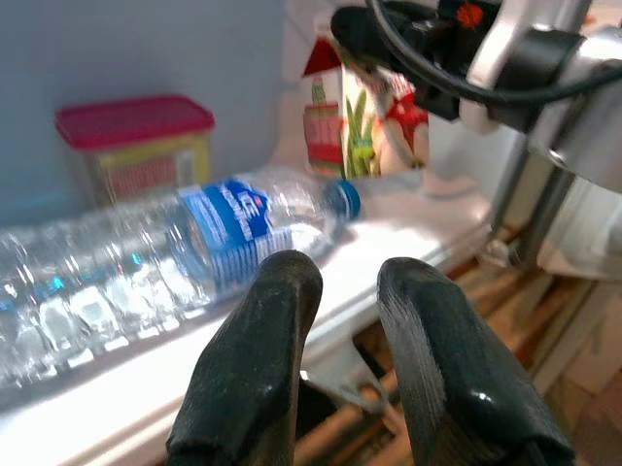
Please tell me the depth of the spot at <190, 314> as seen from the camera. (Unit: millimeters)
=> 191 mm
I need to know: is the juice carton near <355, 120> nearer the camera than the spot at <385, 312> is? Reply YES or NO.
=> NO
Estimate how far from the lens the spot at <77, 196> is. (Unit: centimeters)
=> 26.5 cm
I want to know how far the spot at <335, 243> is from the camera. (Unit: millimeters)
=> 265 mm
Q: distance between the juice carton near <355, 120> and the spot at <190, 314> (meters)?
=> 0.162 m
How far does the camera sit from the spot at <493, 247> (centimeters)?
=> 33.6 cm
